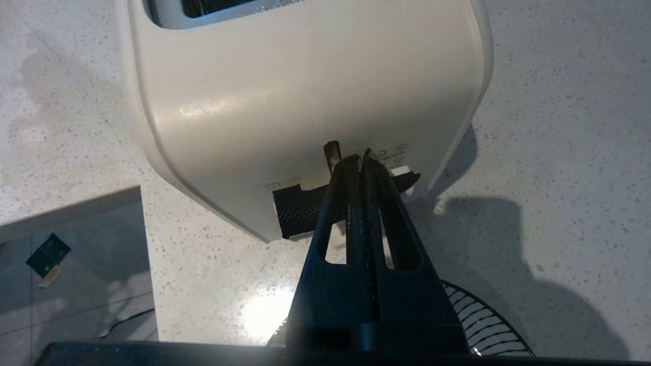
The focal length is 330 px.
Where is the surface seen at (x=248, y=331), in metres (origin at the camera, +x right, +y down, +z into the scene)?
(-0.056, 0.105, 0.232)

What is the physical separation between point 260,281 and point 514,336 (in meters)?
0.169

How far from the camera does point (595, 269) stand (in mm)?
227

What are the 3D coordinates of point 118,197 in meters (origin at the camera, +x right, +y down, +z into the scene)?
(-0.180, 0.013, 0.280)

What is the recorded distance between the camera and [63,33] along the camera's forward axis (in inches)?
12.34

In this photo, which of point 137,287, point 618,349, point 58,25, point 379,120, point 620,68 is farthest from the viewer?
point 137,287

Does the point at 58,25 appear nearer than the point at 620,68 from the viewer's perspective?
No

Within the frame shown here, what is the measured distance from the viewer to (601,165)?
24.8 centimetres

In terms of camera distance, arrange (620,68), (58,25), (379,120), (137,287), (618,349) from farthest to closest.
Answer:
(137,287) → (58,25) → (620,68) → (618,349) → (379,120)

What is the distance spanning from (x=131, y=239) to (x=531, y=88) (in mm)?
1176

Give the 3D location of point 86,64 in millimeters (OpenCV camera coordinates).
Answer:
(-225, -110, 303)

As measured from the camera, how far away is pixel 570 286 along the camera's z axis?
22.5 centimetres

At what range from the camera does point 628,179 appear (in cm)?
24.3

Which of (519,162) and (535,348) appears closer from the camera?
(535,348)

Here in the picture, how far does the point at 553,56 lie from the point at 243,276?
12.30 inches

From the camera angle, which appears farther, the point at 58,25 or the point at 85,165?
the point at 58,25

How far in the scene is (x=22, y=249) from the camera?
108.6cm

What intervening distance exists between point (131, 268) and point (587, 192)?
3.893 feet

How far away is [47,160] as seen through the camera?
0.281 m

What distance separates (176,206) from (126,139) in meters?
0.079

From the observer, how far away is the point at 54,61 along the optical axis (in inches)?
12.08

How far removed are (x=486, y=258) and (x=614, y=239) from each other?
91 mm

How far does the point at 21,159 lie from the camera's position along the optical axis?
0.283m
